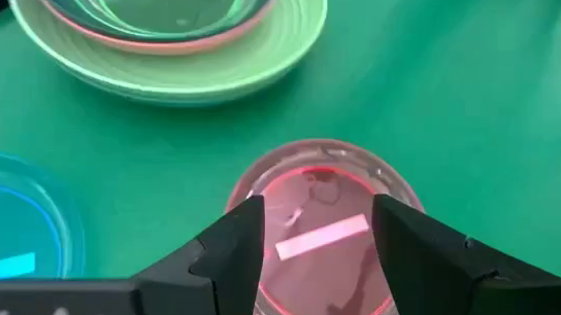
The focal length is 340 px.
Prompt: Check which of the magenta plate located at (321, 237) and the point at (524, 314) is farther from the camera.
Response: The magenta plate located at (321, 237)

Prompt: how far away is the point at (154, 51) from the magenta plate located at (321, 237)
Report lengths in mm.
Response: Roughly 183 mm

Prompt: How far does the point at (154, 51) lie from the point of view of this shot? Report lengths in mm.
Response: Roughly 244 mm

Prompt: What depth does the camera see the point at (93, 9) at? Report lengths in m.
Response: Roughly 0.255 m

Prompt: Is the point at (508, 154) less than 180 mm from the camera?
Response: No

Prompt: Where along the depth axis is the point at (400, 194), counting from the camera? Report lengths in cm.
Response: Roughly 26.9 cm

